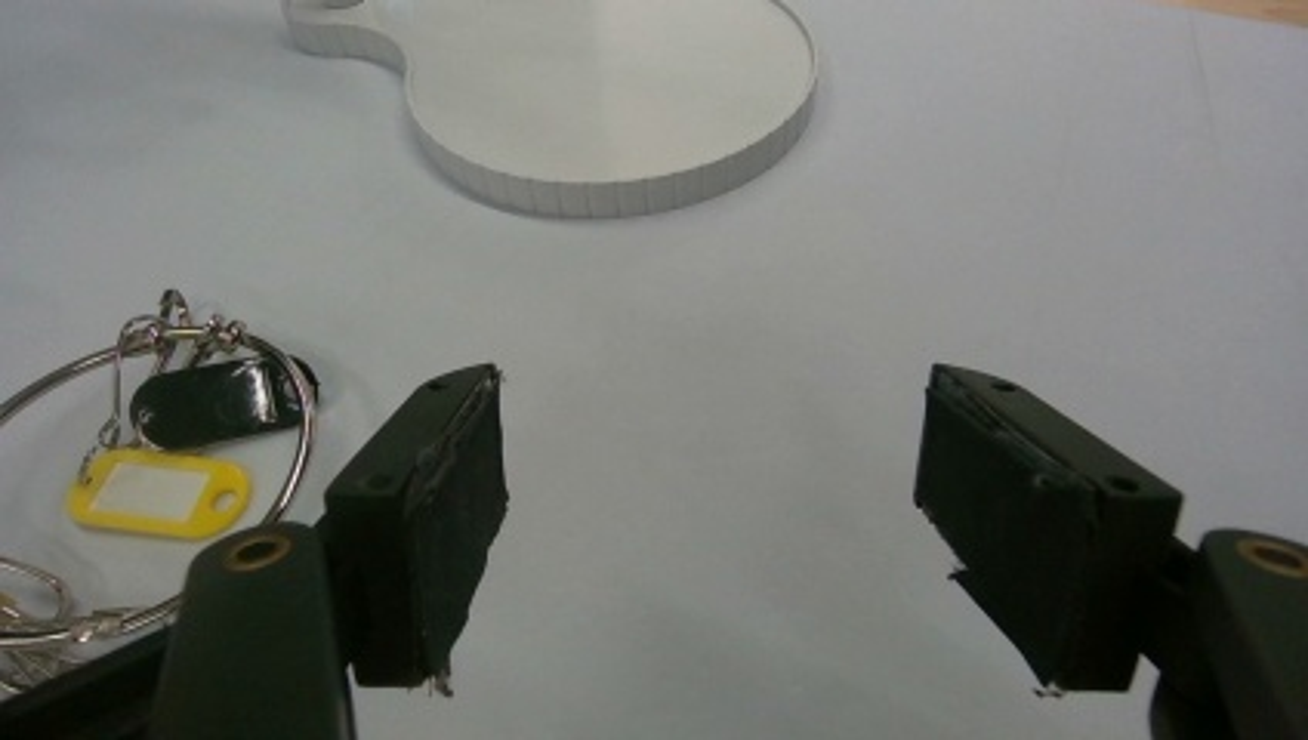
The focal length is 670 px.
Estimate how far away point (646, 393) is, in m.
0.197
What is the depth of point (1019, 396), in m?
0.090
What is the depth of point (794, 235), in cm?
23.1
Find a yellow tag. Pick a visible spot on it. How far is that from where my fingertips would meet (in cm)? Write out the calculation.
Where the fingertips would meet: at (706, 408), depth ≈ 11.2 cm
Yellow tag: at (165, 494), depth ≈ 17.9 cm
Forward = object depth - fingertip depth = 17.9 - 11.2 = 6.7 cm
Right of the fingertips ≈ -14.0 cm
Down from the fingertips ≈ 2.7 cm
Distance = √(forward² + right² + down²) = √(6.7² + (-14.0)² + 2.7²) = 15.8 cm
